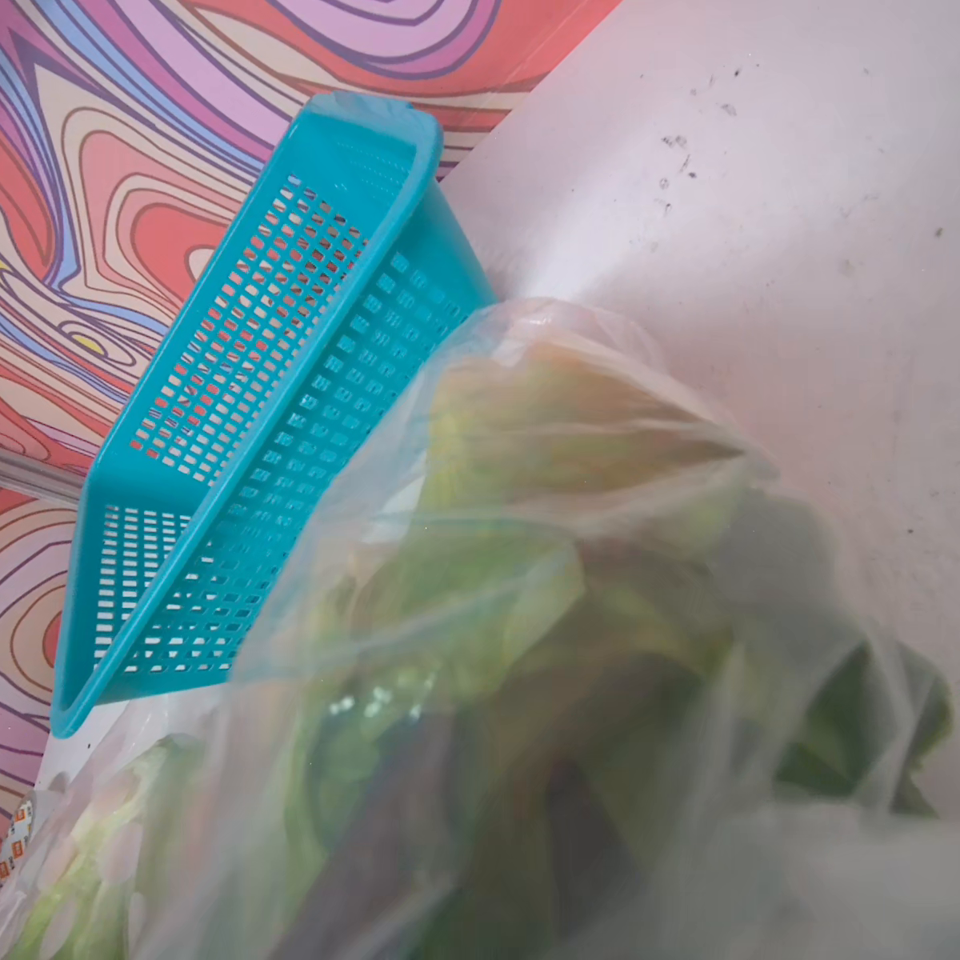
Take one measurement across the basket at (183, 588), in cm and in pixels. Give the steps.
Real size ≈ 30.8 cm
Opposite edges: (91, 709), (440, 133)
Size in pixels = √((440 - 91)² + (709 - 133)²) = 673 px
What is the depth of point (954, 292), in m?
0.174
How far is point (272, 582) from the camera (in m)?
0.316
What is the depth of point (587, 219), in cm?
31.0
